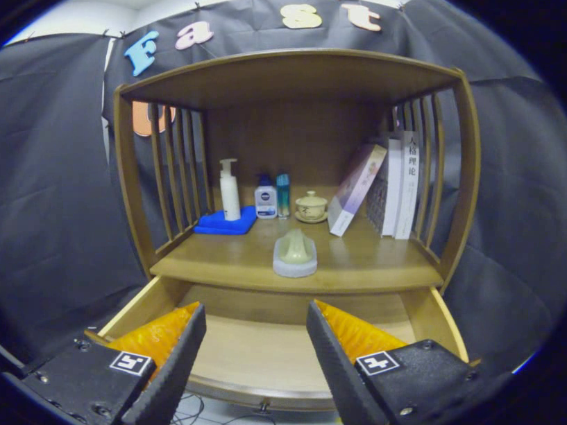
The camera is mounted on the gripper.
The open drawer near [257, 353] lies at roughly 30.1 centimeters from the camera.
The 3D distance between the open drawer near [257, 353] and the cabinet near [292, 75] comes to 53.9 centimeters.
Depth comparison of point [213, 138] and the cabinet near [292, 75]: the farther is point [213, 138].
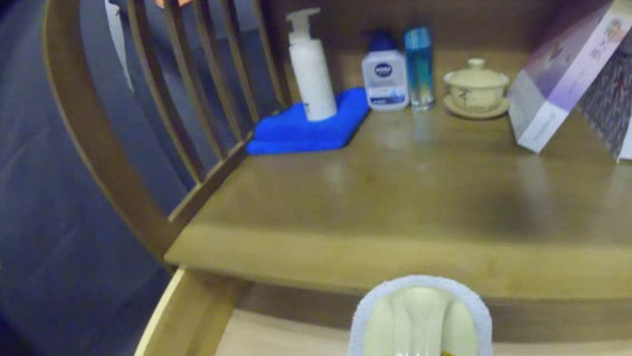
The white pump bottle near [310, 64] lies at roughly 41.2 centimeters from the camera.
The 3D distance between the small white-and-blue bottle near [384, 71] and the white pump bottle near [310, 64] comes to 10.0 centimeters.
Depth comparison of the blue cloth near [308, 129] and point [316, 323]: the farther is the blue cloth near [308, 129].
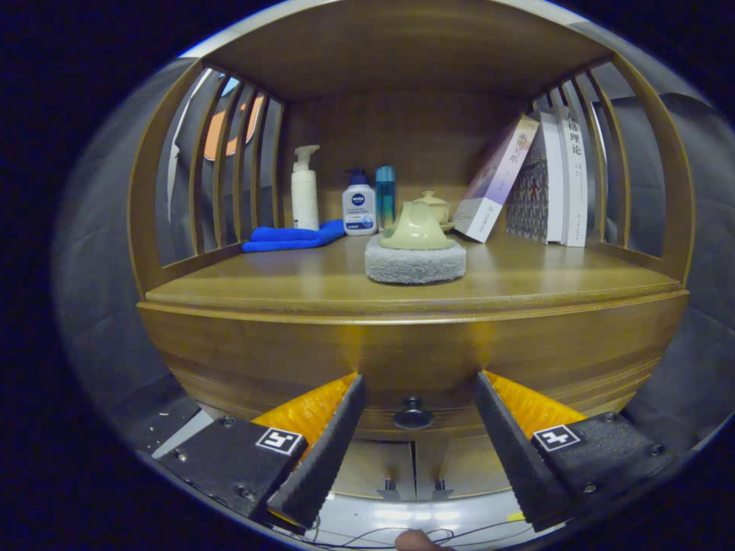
The white-and-blue bottle near [359, 205] lies at roughly 42.5 centimeters from the camera.
The 3D distance between the folded blue cloth near [294, 237] and the pale green handle near [415, 231] comes to 24.0 centimeters.
Depth comparison of the white pump bottle near [305, 190] and point [366, 424]: the farther is the white pump bottle near [305, 190].
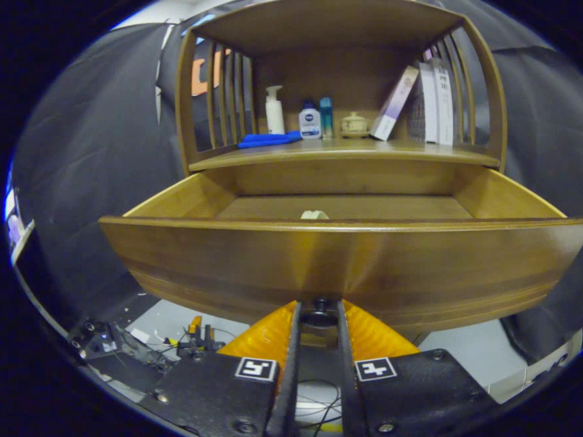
The leaning white-and-purple box near [393, 103] lies at roughly 36.6 centimeters from the camera.
The 3D distance between the small beige lidded pot near [354, 125] and the wide brown wooden drawer near [347, 261] comes to 49.1 centimeters.
Depth comparison of the small dark round knob near [319, 305] and the slim teal bottle near [325, 117]: the farther is the slim teal bottle.
